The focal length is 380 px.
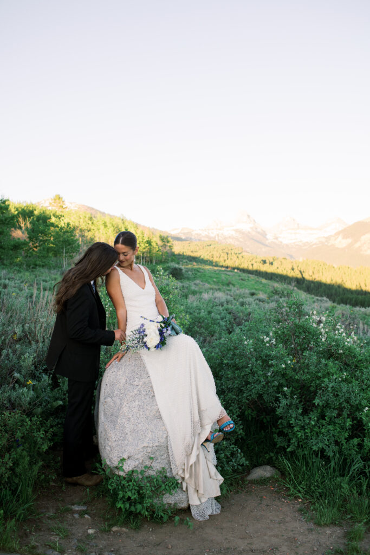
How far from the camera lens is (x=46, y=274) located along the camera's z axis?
31234 mm

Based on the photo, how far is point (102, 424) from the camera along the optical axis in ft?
13.8

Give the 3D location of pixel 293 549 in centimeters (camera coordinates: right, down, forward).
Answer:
(96, 242, 341)

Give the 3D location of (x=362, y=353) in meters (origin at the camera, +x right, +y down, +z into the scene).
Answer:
(2.40, 1.03, 5.21)

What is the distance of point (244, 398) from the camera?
5.24m

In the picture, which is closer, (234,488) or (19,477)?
(19,477)

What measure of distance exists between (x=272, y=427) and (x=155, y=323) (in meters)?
2.79

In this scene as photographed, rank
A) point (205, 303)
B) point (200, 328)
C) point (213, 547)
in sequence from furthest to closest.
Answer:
1. point (205, 303)
2. point (200, 328)
3. point (213, 547)

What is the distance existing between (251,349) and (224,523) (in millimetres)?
2325

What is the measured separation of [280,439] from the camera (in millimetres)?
4879

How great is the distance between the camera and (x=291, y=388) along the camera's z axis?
502 centimetres

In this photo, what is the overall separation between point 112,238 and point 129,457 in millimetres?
61981

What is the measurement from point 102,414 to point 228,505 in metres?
1.70

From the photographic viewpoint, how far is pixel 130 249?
14.7 ft

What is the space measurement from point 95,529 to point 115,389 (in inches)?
50.5

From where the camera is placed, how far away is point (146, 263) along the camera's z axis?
76125 mm

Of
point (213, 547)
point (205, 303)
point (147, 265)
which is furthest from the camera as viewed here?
point (147, 265)

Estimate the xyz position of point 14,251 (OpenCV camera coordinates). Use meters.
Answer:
(-17.20, -2.66, 38.84)

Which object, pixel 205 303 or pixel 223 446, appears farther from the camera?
pixel 205 303

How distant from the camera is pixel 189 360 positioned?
4012 millimetres

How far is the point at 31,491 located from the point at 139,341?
1.83 m

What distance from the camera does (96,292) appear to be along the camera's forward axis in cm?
449

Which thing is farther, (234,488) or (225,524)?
(234,488)
